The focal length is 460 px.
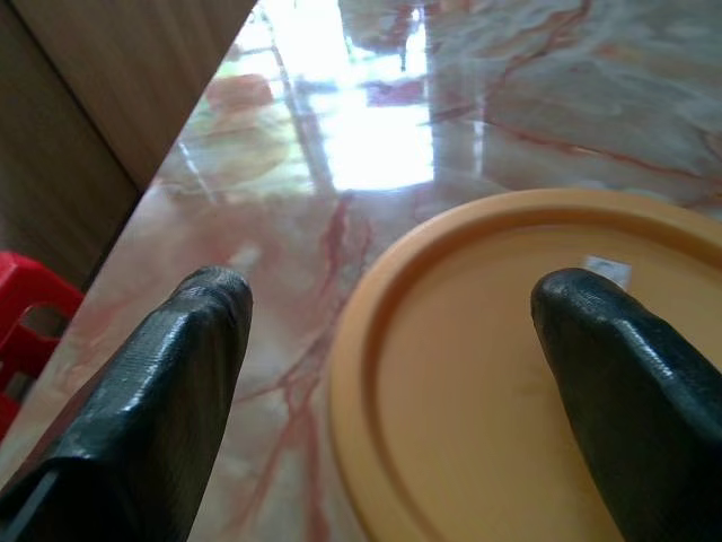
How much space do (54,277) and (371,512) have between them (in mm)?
909

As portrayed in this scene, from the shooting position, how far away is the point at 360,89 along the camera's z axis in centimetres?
34.8

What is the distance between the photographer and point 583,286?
9.0 cm

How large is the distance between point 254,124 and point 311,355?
0.21 metres

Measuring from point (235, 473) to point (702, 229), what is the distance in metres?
0.17

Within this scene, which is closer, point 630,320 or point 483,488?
point 630,320

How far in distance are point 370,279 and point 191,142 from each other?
9.83 inches

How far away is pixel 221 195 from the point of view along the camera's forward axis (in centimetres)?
28.4

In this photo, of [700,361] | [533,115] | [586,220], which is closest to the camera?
[700,361]

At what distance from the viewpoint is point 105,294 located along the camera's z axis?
241 mm

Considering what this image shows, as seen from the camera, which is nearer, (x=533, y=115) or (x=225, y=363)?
(x=225, y=363)

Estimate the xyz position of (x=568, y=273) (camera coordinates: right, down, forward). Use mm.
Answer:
(44, 1, 99)

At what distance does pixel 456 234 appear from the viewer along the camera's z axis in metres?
0.15

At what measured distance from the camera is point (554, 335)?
9.2cm

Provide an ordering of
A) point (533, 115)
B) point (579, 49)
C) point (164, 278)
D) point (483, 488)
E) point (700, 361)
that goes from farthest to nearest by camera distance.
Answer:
point (579, 49)
point (533, 115)
point (164, 278)
point (483, 488)
point (700, 361)

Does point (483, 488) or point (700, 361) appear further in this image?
point (483, 488)

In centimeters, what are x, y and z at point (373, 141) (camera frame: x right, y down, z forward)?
(0.5, -8.3, 29.6)

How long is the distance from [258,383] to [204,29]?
3.893ft

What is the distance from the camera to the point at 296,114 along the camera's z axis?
338 millimetres

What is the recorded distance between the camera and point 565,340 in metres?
0.09

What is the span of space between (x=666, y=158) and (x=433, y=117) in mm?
137

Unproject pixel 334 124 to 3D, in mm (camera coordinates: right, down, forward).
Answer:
(-22, -101, 319)

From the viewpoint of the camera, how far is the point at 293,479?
0.521 ft
